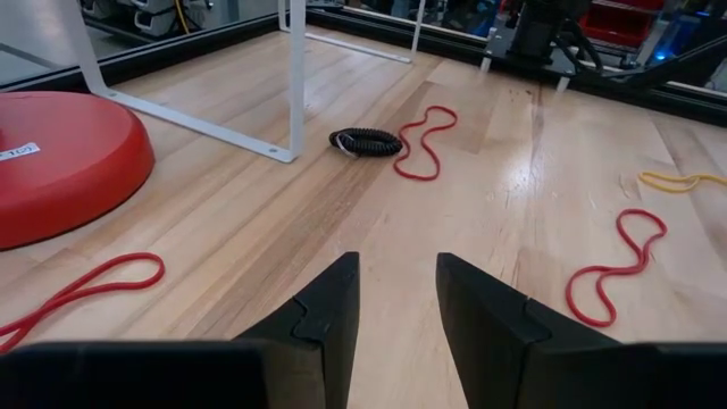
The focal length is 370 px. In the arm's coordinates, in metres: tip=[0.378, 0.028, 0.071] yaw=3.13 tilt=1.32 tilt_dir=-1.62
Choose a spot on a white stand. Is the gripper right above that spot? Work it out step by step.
White stand: at (216, 131)
Spot straight below the gripper: (371, 402)
Gap right in the image ≈ -0.128 m
Gap up in the image ≈ 0.206 m
Image right, in the arm's axes = (cos(yaw), sin(yaw)) = (cos(3.13), sin(3.13)) = (-1.000, 0.012)
Image up, in the arm's axes = (-sin(yaw), cos(yaw)) = (-0.012, -1.000)
Move = gap right × image right + gap up × image up = -0.128 × (-1.000, 0.012) + 0.206 × (-0.012, -1.000) = (0.126, -0.208) m
Goal = tip + move = (0.378, 0.028) + (0.126, -0.208) = (0.504, -0.180) m
Distance to move = √(0.126² + (-0.208)²) = 0.243 m
Lined up (within 0.02 m)? 0.243 ≥ 0.02, so no
